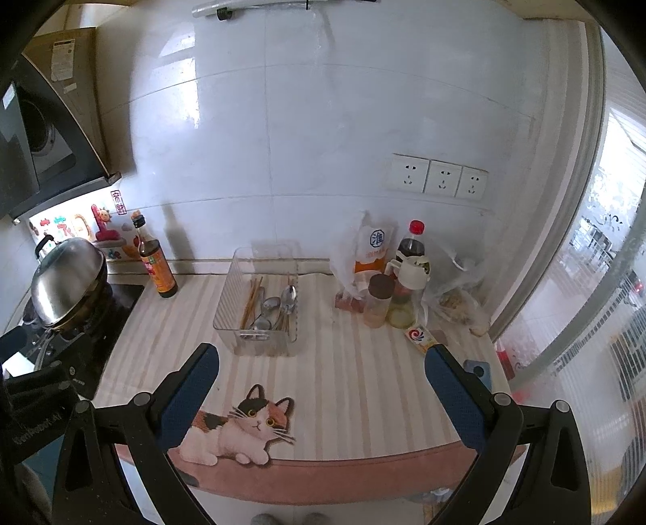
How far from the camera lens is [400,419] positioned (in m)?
0.385

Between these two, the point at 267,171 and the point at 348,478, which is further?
the point at 267,171

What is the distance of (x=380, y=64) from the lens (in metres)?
0.331

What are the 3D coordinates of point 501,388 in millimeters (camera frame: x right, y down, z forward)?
(398, 255, 408)

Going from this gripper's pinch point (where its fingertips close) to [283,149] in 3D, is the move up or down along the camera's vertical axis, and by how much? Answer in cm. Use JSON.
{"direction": "up", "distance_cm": 28.7}

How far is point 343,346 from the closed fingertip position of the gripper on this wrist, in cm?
39.4

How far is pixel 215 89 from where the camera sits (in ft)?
1.152

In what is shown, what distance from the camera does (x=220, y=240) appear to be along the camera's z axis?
0.598 m

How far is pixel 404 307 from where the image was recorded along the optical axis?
0.529 m

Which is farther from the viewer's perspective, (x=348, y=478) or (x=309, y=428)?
(x=309, y=428)

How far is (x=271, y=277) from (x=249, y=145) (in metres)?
0.341

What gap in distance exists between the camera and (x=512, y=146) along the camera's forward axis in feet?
1.346

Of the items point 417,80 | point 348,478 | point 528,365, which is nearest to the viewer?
point 348,478

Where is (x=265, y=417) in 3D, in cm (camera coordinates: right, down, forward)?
(-10.2, 25.4, 38.4)

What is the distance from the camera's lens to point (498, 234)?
53.5 cm

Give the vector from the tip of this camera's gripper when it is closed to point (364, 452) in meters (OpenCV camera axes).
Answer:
(0.070, 0.265, 0.212)

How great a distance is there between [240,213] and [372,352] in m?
0.428

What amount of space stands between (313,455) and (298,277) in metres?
0.436

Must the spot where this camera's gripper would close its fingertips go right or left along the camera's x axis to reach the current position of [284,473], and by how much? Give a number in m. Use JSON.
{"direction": "left", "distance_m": 0.064}

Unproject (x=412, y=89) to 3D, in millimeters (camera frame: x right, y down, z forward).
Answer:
(172, -357, 362)

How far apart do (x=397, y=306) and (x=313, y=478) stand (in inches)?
15.44

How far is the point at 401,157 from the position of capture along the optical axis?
1.522ft

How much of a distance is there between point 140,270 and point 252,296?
0.415 m

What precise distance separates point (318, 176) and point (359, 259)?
0.201m

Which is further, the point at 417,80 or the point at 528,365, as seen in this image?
the point at 528,365

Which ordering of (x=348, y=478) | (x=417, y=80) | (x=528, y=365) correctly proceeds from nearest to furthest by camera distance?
(x=348, y=478)
(x=417, y=80)
(x=528, y=365)

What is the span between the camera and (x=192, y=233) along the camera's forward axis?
58.0 cm
